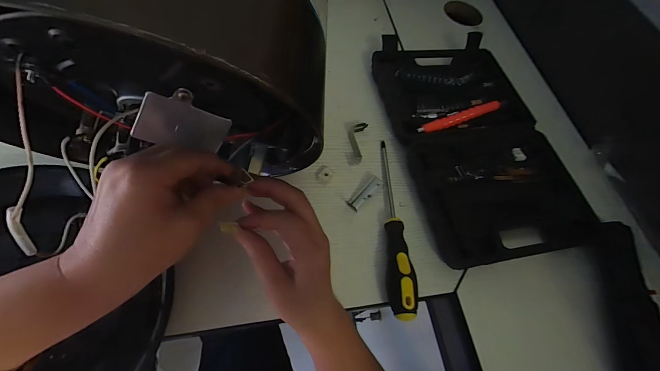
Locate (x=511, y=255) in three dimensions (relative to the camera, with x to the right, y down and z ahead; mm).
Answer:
(204, 79, 342)

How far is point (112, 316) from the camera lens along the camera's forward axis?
269 mm

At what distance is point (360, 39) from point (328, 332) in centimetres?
44.0

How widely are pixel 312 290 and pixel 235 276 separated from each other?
0.095 m

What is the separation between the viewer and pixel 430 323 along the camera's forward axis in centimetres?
46.7

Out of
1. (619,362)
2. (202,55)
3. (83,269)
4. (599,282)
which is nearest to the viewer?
(202,55)

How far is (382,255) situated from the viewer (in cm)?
33.9

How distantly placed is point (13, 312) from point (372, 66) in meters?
0.470

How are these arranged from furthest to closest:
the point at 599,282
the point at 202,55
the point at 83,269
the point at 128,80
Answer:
the point at 599,282, the point at 128,80, the point at 83,269, the point at 202,55

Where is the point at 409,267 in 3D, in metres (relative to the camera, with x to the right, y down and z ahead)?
(0.082, 0.084, 0.313)

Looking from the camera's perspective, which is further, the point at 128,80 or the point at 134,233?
the point at 128,80

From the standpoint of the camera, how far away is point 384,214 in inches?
14.48

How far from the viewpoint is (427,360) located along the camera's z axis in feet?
1.589

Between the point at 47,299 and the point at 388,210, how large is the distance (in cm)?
30.5

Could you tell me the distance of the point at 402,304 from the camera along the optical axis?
0.298 meters

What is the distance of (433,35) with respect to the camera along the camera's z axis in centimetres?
54.0

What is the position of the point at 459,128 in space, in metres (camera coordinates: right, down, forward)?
(0.185, -0.081, 0.436)

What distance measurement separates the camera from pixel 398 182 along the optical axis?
0.393 m

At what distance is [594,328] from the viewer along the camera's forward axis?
34.2cm

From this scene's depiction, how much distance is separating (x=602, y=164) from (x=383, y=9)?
44.2cm

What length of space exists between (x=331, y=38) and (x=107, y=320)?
457 mm

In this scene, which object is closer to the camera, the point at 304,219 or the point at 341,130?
the point at 304,219

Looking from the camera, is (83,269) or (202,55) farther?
(83,269)
